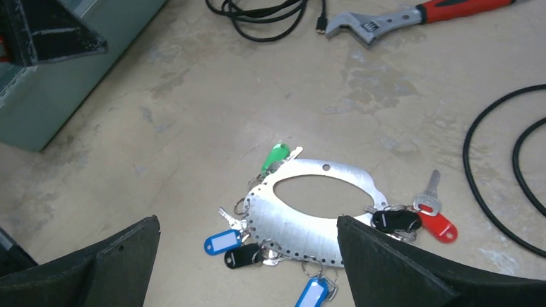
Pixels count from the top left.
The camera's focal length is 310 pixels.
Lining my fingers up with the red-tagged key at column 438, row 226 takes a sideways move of 19.2 centimeters to the right.
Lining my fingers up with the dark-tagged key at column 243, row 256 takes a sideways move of 0.8 centimeters to the left.
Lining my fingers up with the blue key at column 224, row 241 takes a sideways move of 3.0 centimeters to the left.
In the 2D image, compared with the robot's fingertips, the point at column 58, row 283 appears lower.
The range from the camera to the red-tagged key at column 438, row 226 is 31.0 centimeters.
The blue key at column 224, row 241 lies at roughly 35.8 centimeters from the camera.
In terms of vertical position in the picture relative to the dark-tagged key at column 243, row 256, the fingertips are further up.
